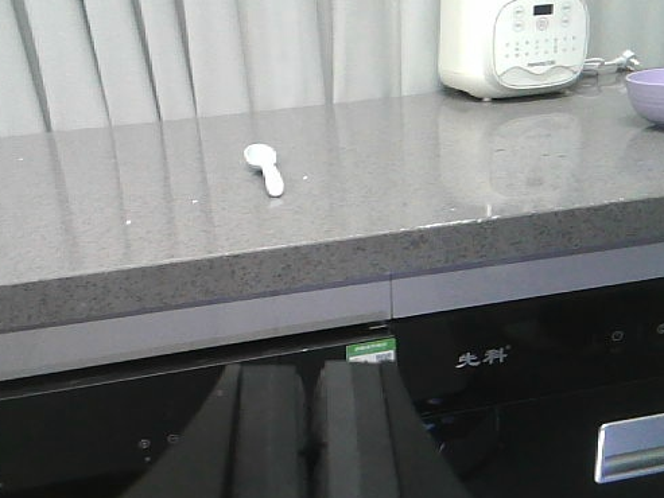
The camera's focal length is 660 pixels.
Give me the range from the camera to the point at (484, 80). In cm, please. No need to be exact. 102 centimetres
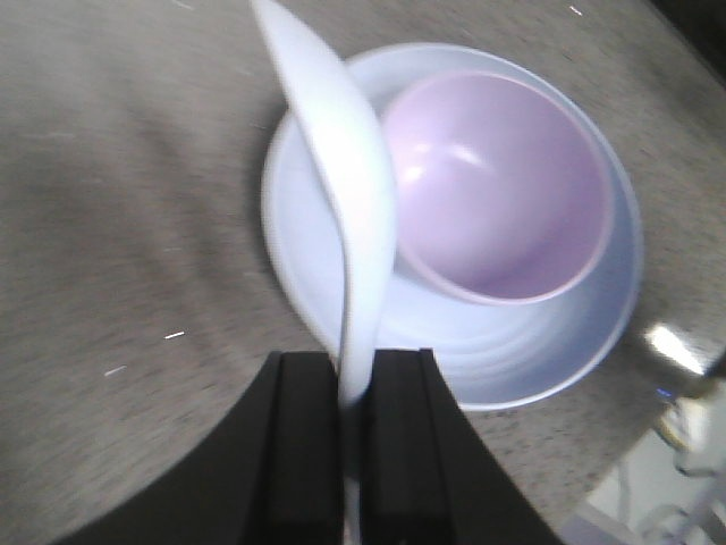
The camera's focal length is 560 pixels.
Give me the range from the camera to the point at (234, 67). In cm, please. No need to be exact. 37 centimetres
